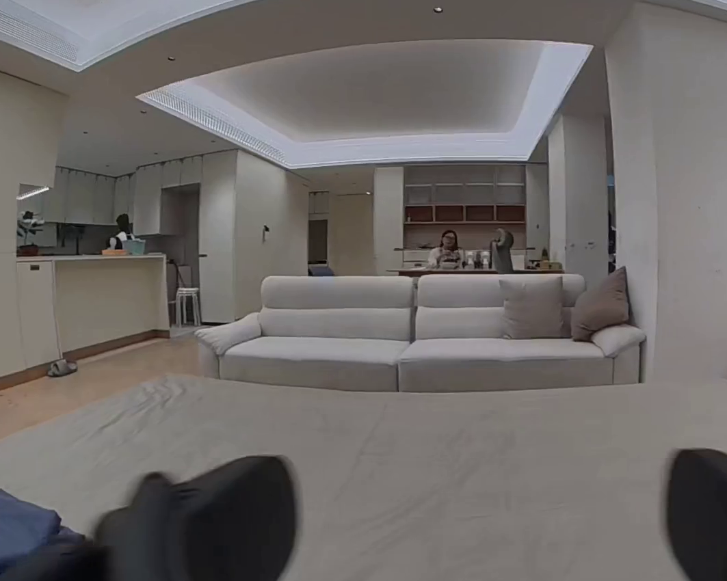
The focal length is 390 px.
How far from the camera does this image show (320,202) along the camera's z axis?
22.649 ft

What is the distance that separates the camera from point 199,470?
2.301 feet

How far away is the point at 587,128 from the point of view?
3279 millimetres

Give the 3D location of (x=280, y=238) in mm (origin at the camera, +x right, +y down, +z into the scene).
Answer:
(-1401, -849, 6460)

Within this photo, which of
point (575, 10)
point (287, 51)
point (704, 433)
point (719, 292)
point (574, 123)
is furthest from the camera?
point (574, 123)

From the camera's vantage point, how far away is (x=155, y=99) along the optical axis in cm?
324.1

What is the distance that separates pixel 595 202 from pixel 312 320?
114.90 inches

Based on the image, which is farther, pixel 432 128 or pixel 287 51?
pixel 432 128

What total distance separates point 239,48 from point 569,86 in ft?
8.81

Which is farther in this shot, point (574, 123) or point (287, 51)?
point (574, 123)

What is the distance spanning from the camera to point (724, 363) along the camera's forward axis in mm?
1413

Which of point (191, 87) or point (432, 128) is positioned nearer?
point (191, 87)

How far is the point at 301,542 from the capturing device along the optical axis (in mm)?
496

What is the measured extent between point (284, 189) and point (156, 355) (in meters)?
3.70

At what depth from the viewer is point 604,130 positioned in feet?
11.55

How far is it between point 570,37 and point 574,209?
1871 millimetres

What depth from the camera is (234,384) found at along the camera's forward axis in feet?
4.23

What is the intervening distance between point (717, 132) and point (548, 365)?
160.1cm

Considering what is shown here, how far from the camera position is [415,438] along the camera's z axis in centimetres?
82.4

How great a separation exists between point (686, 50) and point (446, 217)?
4.42 metres

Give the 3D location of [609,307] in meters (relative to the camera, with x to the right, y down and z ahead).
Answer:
(1.329, 0.103, 1.826)

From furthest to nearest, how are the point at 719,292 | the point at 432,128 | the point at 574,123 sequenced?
the point at 432,128 → the point at 574,123 → the point at 719,292

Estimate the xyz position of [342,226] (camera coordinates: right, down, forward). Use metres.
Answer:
(-0.393, -1.109, 6.838)
